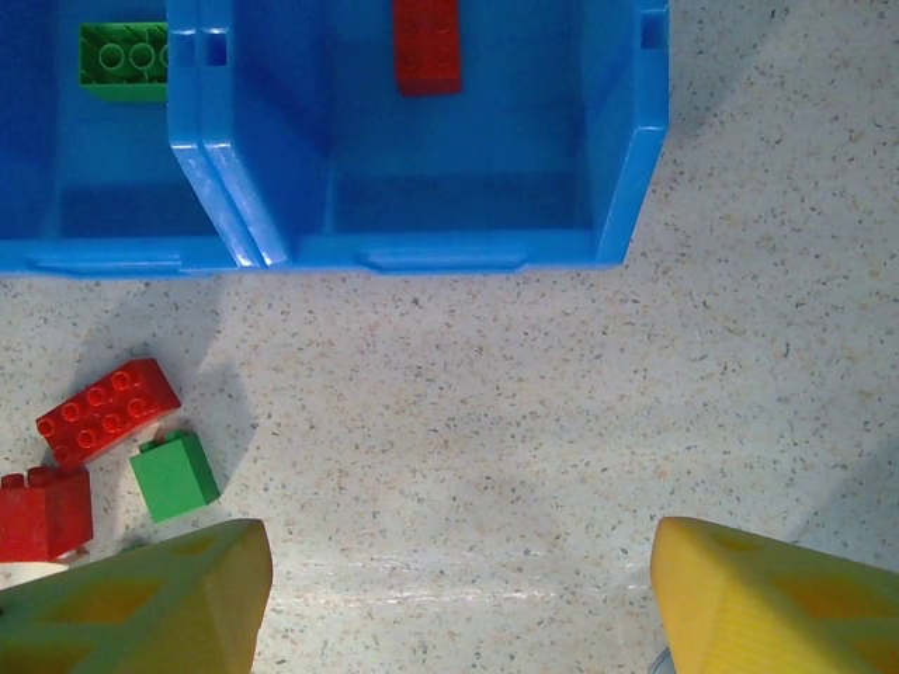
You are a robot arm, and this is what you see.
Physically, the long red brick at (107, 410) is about 3 inches in length.
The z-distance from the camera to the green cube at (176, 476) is 11 inches.
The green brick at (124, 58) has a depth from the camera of 11 inches.
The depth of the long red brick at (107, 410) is 11 inches.
